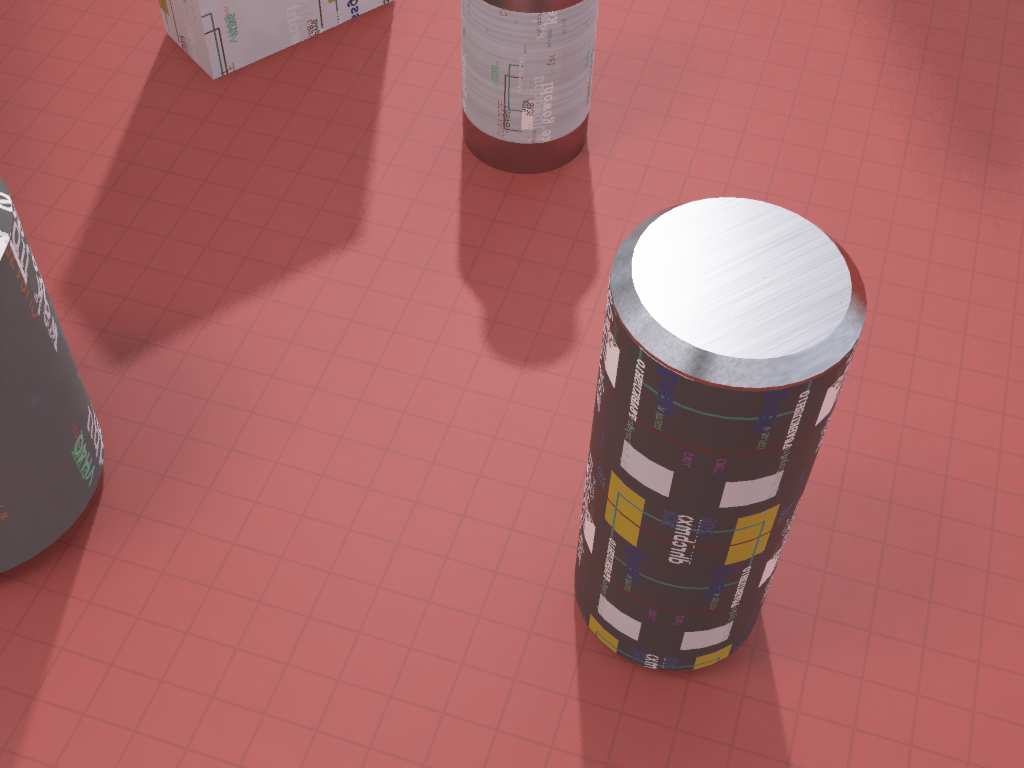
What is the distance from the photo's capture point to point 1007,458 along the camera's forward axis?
40.1cm

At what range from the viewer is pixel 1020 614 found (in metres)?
0.367

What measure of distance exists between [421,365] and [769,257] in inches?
6.87

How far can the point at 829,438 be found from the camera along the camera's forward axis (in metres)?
0.404

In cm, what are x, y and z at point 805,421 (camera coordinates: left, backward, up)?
(-6.1, -26.6, -0.8)

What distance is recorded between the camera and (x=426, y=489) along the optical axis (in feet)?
1.276

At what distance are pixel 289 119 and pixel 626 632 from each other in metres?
0.253

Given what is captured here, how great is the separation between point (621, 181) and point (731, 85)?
7.3 cm

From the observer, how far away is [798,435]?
0.269 meters

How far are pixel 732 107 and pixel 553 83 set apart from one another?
0.301 ft

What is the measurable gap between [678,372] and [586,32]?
0.717ft

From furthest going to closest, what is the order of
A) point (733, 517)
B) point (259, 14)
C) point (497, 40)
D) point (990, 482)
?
point (259, 14), point (497, 40), point (990, 482), point (733, 517)

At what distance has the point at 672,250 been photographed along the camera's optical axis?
0.267 m

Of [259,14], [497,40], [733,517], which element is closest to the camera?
[733,517]

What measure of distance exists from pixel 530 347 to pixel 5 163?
0.210 metres

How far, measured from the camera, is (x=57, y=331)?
34.5 centimetres

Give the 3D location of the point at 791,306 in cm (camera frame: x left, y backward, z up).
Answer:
(-5.6, -25.8, 1.6)

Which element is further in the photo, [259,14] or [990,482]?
[259,14]

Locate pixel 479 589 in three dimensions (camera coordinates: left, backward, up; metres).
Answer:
(0.009, -0.368, -0.059)

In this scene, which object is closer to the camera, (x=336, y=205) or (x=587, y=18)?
(x=587, y=18)

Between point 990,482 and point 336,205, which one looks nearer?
point 990,482

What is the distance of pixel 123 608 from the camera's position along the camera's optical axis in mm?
362

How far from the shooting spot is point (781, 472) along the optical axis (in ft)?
0.914
